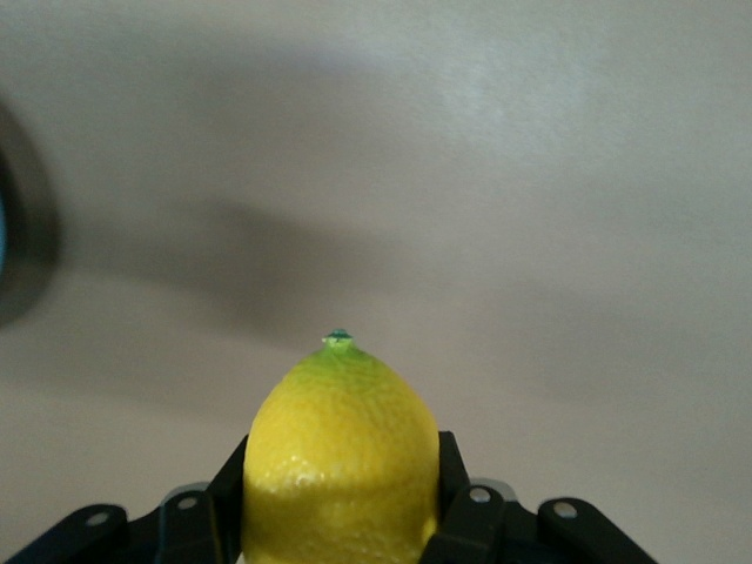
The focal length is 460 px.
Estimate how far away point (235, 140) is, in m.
0.260
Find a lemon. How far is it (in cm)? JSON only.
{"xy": [341, 469], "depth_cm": 10.5}
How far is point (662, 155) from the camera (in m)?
0.266
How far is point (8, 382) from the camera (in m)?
0.325
